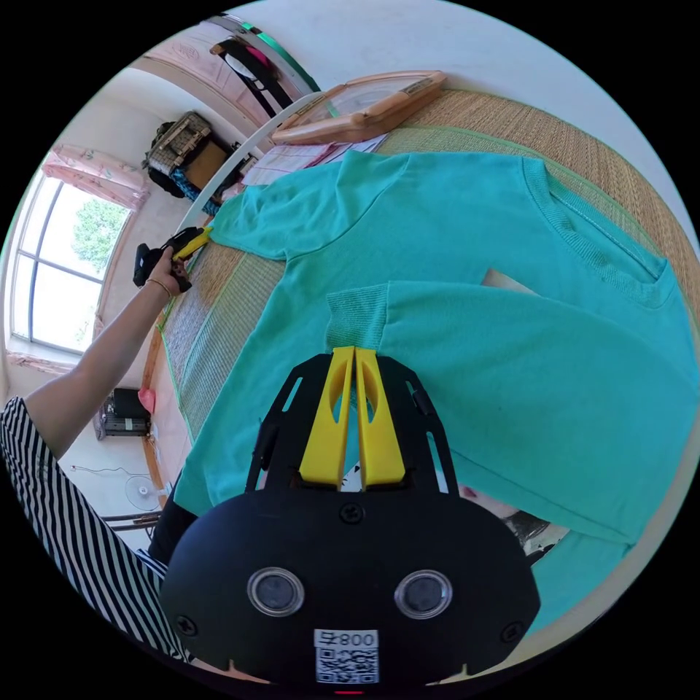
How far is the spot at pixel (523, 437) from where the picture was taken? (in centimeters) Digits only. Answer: 14
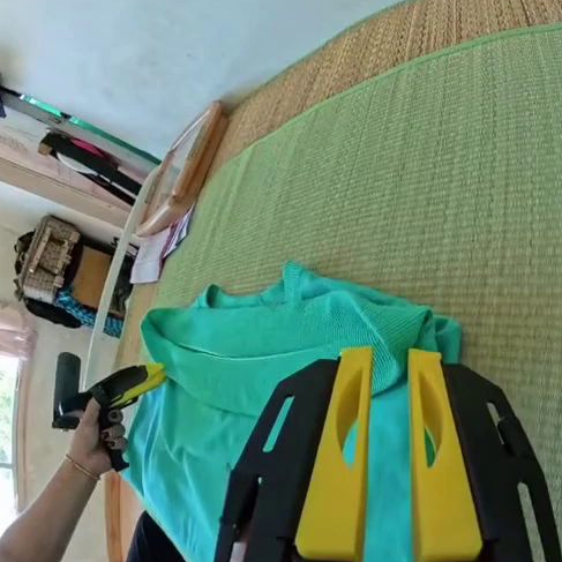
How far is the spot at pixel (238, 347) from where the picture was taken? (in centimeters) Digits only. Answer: 47
